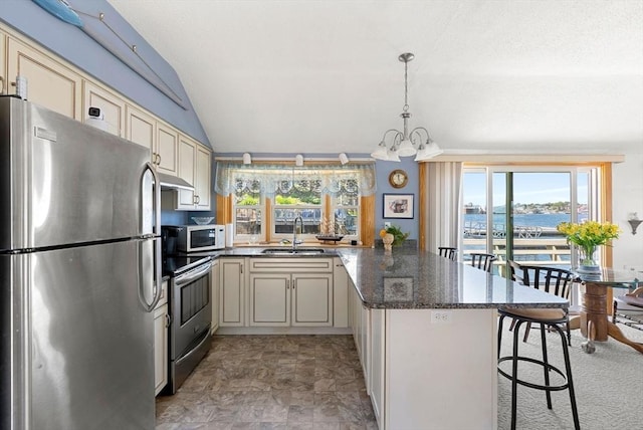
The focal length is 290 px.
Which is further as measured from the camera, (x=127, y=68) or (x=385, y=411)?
(x=127, y=68)

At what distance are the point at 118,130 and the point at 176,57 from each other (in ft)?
3.47

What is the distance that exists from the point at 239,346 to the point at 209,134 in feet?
8.35

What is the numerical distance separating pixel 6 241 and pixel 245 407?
1.82 m

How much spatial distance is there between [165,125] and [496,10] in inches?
112

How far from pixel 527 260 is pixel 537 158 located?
1.50 m

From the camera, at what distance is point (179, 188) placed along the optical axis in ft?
9.20

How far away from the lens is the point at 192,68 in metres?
2.78

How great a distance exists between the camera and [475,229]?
4.29 metres

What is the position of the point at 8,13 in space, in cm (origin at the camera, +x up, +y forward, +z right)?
(90, 130, -140)

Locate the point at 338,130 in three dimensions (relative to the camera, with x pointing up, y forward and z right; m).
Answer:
(1.06, 3.64, 0.21)

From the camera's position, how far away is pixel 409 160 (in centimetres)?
403

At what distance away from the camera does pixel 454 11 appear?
2145mm

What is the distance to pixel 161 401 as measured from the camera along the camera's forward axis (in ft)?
7.13

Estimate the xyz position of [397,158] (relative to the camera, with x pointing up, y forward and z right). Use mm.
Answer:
(467, 2398, 624)

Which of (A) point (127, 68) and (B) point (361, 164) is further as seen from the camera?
(B) point (361, 164)

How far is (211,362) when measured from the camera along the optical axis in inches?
109

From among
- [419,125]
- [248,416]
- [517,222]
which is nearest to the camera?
[248,416]

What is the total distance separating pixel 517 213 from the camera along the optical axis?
4293 mm

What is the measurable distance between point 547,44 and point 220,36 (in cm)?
273

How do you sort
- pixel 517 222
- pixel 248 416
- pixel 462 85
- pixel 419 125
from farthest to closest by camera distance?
pixel 517 222
pixel 419 125
pixel 462 85
pixel 248 416

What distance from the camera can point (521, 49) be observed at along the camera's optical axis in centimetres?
250

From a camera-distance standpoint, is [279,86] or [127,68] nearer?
[127,68]
